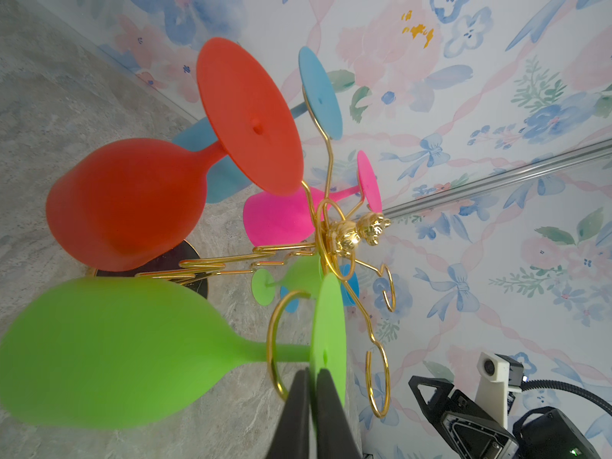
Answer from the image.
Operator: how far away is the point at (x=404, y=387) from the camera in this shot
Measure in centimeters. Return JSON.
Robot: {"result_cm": 79.8}
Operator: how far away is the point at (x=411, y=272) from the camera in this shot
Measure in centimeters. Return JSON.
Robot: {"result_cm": 88.6}
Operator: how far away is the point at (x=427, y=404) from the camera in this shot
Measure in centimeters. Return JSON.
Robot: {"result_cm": 39.3}
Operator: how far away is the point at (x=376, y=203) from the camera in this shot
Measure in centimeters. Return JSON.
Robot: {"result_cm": 30.7}
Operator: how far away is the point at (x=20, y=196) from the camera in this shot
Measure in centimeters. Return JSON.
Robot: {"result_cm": 27.9}
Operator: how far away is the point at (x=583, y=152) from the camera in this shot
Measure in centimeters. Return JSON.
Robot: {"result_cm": 70.0}
